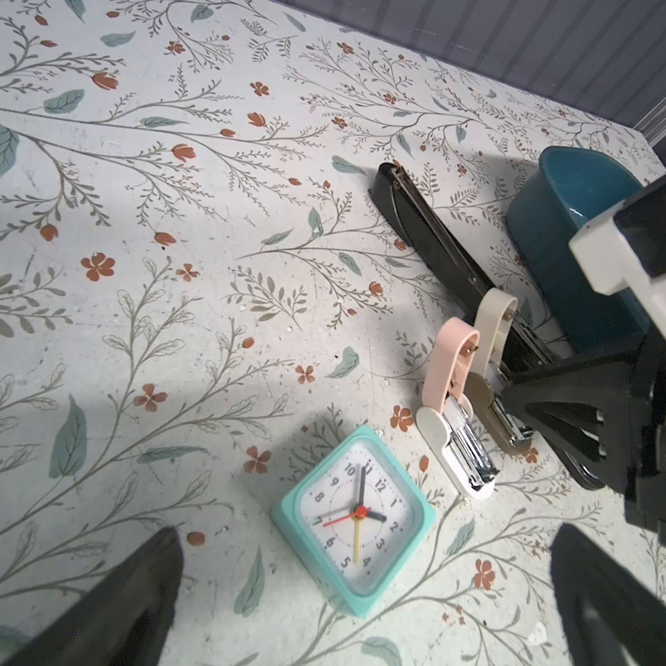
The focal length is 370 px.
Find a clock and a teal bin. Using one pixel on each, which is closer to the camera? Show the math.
Clock: pixel (356, 516), depth ≈ 18.3 cm
Teal bin: pixel (581, 181), depth ≈ 41.2 cm
Compare the depths: 18.3 < 41.2
Closer: clock
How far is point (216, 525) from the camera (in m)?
0.18
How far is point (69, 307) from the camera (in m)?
0.20
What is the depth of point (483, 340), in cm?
23.8
